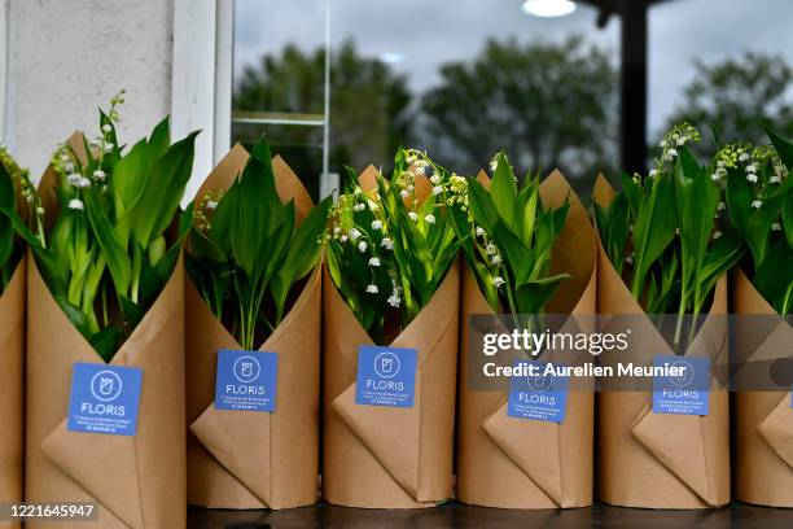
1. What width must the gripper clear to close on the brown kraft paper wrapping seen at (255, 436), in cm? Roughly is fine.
Approximately 11 cm.
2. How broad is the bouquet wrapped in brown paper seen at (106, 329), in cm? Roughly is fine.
Approximately 12 cm.
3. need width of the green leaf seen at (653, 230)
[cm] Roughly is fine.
Approximately 3 cm.
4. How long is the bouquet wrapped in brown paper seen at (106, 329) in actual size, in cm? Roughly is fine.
Approximately 33 cm.
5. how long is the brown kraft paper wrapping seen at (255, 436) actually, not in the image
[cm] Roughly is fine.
Approximately 31 cm.
